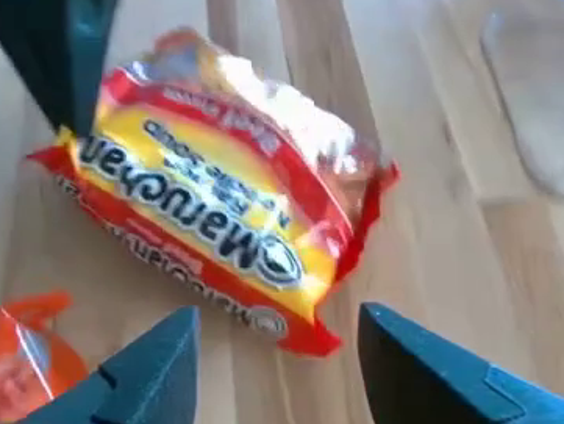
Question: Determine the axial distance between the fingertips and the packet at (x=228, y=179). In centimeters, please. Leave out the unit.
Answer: 9.2

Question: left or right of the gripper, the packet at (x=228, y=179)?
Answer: left

